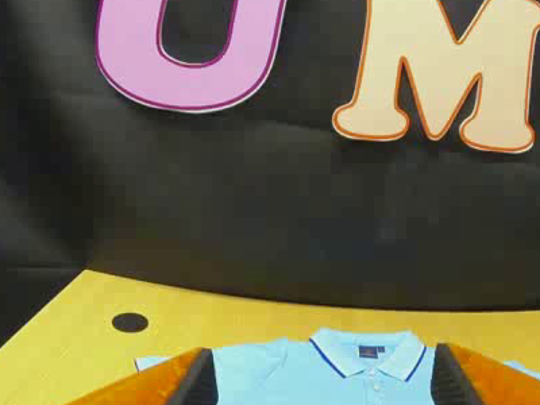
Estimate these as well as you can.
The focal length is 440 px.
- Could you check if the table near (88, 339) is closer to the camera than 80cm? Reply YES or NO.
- YES.
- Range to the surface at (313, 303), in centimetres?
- Around 67.8cm.
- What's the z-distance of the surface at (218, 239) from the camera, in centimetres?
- Around 64.9cm.
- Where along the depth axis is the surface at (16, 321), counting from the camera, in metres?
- Around 0.666m.
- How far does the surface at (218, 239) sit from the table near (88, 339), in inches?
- Around 10.1in.
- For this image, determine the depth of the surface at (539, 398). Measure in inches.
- Around 3.8in.
